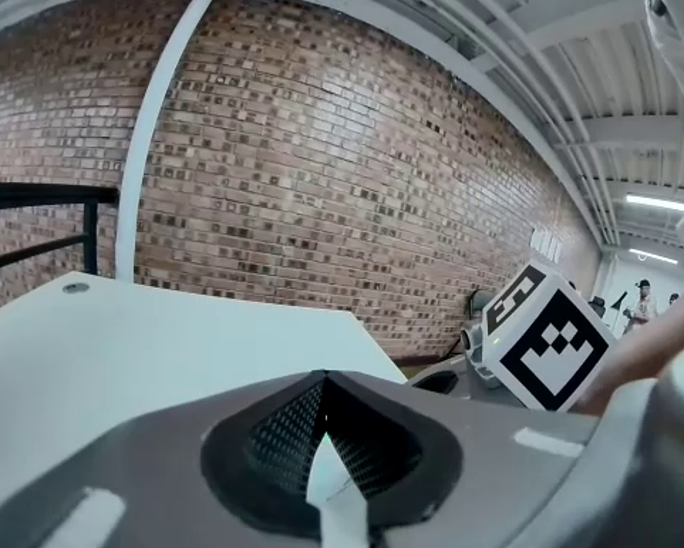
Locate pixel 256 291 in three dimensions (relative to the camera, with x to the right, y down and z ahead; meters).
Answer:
(-0.482, 0.099, 1.157)

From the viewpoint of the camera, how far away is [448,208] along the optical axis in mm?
1453

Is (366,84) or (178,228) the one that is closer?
(178,228)

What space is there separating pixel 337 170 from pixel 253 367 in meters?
1.10

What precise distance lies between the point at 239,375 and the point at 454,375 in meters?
0.29

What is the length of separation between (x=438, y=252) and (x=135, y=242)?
192.8cm

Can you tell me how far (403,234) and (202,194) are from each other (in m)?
1.20

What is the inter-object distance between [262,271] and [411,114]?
1352 millimetres

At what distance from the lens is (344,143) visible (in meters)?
1.09

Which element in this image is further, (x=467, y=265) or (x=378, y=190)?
(x=467, y=265)

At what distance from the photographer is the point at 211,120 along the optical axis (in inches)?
32.39

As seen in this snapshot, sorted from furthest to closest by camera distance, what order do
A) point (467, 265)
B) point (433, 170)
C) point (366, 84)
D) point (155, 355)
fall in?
point (467, 265), point (433, 170), point (366, 84), point (155, 355)

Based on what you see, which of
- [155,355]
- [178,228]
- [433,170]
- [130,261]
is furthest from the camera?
[433,170]

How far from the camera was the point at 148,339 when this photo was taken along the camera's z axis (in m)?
0.27

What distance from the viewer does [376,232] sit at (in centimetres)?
130.8

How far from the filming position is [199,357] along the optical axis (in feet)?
0.95

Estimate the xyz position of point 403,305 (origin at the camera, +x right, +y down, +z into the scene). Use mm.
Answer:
(449, 230, 1546)

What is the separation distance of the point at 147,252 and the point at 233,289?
524 millimetres

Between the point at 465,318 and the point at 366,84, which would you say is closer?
the point at 366,84

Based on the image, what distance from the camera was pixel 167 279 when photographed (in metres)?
0.96

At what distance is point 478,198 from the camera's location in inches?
60.53

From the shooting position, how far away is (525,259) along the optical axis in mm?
2041

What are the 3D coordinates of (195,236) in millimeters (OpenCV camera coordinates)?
(-757, -190, 962)
